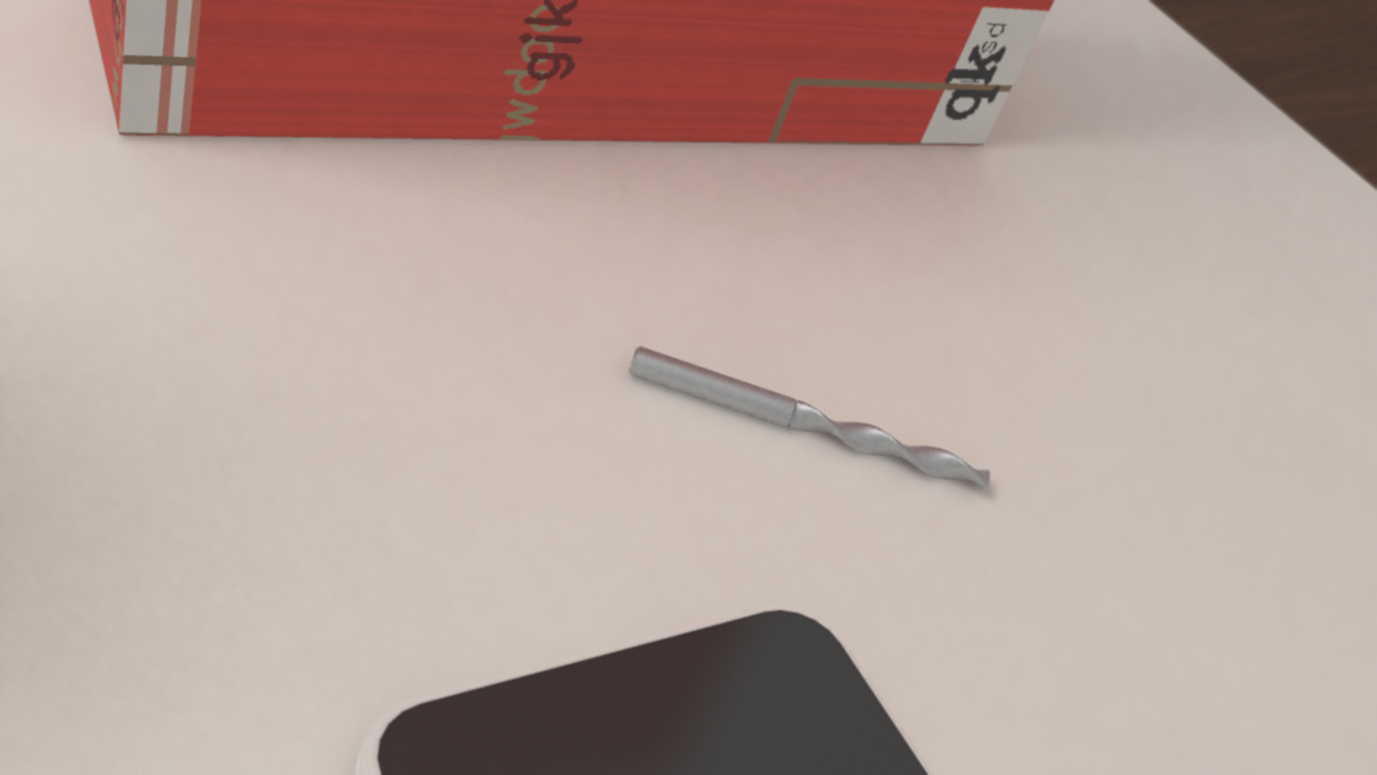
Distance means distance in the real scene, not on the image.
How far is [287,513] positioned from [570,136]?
0.120 meters

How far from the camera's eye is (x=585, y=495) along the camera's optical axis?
0.841 feet

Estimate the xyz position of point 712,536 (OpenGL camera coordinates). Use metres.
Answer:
(0.004, -0.024, -0.258)

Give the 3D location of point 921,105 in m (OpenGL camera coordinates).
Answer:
(0.052, 0.064, -0.358)

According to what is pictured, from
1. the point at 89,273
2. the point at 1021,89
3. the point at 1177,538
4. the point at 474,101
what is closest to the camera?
the point at 89,273

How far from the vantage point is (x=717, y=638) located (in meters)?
0.231

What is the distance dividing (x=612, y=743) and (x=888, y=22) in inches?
7.22

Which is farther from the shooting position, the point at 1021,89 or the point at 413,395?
the point at 1021,89

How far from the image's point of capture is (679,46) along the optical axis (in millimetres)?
320

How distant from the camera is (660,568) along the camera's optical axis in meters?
0.249

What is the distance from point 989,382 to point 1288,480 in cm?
6.3

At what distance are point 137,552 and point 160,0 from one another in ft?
0.336

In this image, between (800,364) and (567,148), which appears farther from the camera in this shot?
(567,148)

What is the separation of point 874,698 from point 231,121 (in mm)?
160

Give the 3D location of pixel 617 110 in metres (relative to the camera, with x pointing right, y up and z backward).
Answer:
(-0.015, 0.057, -0.326)

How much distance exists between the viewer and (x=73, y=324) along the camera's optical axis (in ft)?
0.825

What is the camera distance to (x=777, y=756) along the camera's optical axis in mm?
219

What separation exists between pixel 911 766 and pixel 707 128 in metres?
0.160

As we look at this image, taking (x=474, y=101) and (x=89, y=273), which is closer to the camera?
(x=89, y=273)

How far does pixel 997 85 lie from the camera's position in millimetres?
362

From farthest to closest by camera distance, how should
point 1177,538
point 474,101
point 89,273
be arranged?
point 474,101
point 1177,538
point 89,273

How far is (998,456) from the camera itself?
29.3cm

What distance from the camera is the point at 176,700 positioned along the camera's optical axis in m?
0.208
